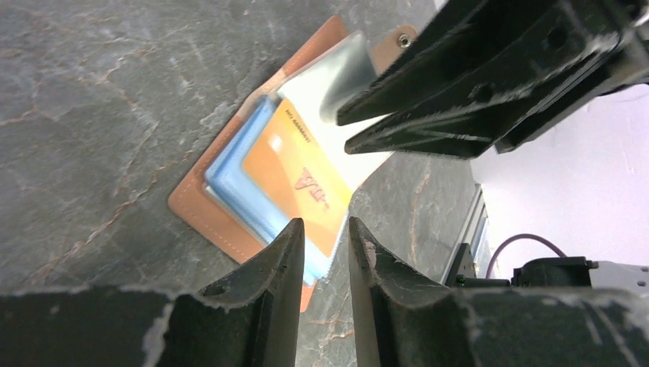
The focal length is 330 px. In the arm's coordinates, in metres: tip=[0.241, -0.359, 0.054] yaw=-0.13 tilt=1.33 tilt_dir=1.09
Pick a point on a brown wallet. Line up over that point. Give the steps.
Brown wallet: pixel (201, 212)
Where the gripper would land: (257, 233)
Gap right in the image ≈ -0.036 m
Gap up in the image ≈ 0.006 m
Image right, in the arm's axes = (cos(yaw), sin(yaw)) = (cos(-0.13), sin(-0.13)) = (0.992, -0.130)
Image up, in the arm's axes = (-sin(yaw), cos(yaw)) = (0.130, 0.992)
Move = gap right · image right + gap up · image up = -0.036 · (0.992, -0.130) + 0.006 · (0.130, 0.992) = (-0.035, 0.011) m
Target = tip + move = (0.241, -0.359) + (-0.035, 0.011) = (0.206, -0.348) m
Length of the move = √((-0.035)² + 0.011²) = 0.037 m
Already lined up (within 0.02 m)? 0.037 ≥ 0.02, so no
